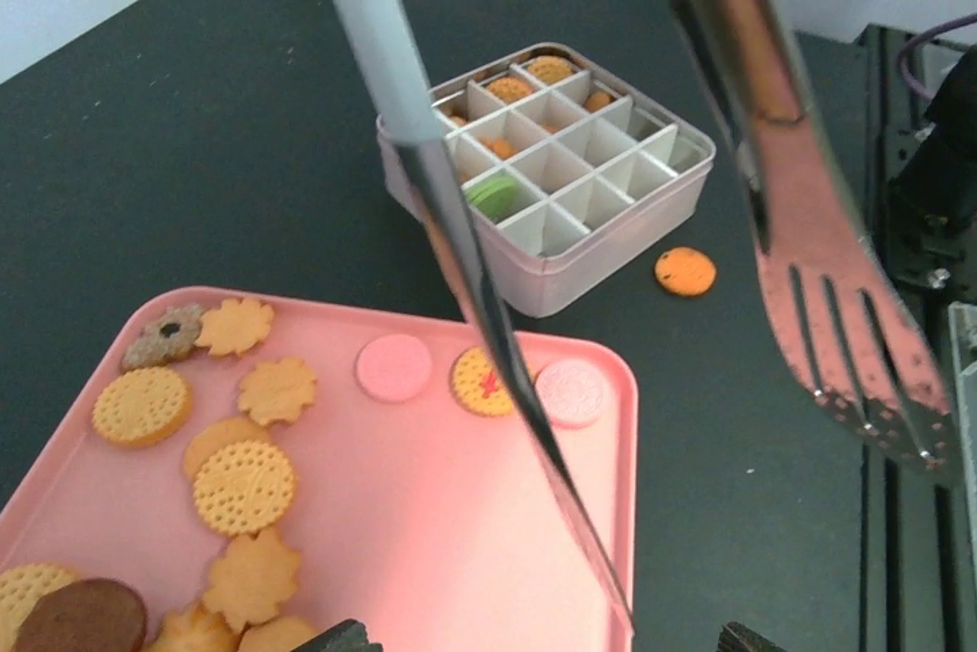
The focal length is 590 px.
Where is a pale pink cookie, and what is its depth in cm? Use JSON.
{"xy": [392, 363], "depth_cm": 34.9}
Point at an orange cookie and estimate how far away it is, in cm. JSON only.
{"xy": [141, 410], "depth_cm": 31.3}
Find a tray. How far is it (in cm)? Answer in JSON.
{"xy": [425, 529], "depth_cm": 30.1}
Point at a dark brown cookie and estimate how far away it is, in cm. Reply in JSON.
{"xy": [88, 618], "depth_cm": 24.5}
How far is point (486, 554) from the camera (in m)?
0.296
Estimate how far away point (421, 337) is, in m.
0.366
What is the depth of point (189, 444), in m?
0.307
